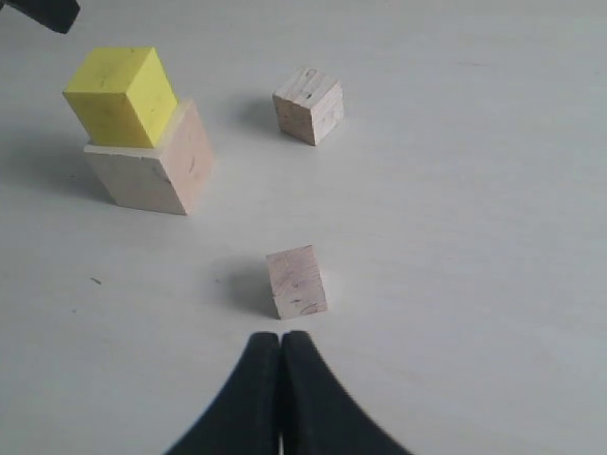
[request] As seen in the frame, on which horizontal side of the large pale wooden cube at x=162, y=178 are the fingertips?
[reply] right
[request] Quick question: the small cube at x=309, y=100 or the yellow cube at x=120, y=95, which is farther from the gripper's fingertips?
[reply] small cube
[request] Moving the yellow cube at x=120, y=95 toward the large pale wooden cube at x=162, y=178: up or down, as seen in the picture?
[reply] down
